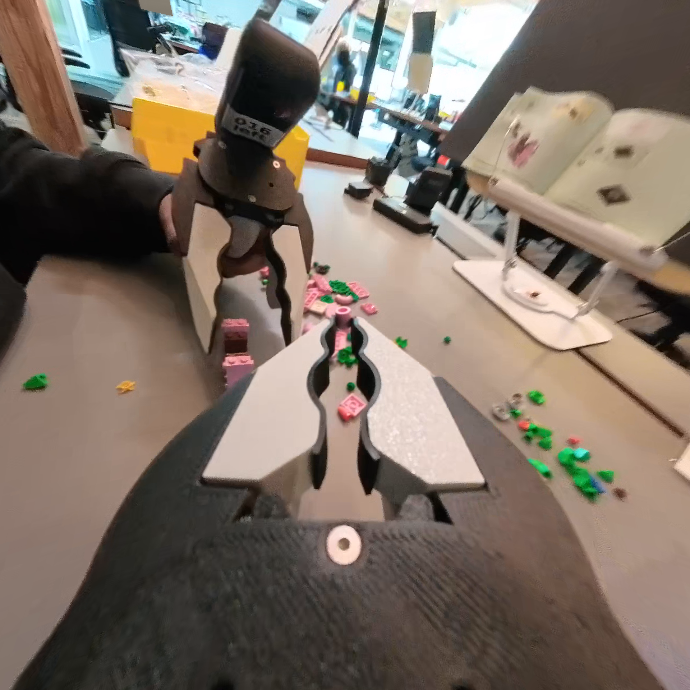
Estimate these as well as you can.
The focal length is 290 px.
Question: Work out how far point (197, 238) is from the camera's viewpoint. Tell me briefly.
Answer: Estimated at 19.5 cm.

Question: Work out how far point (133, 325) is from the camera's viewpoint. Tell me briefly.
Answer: Estimated at 25.2 cm.

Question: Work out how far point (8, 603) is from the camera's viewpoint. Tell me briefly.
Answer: Estimated at 12.6 cm.

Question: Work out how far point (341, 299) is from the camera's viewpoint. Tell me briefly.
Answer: Estimated at 34.3 cm.

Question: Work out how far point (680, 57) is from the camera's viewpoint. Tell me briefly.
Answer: Estimated at 28.7 cm.

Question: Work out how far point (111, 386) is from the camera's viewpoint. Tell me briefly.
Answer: Estimated at 20.8 cm.

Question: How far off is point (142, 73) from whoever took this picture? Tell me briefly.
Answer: 52.4 cm, roughly.

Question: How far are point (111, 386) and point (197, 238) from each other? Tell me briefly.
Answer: I get 12.3 cm.

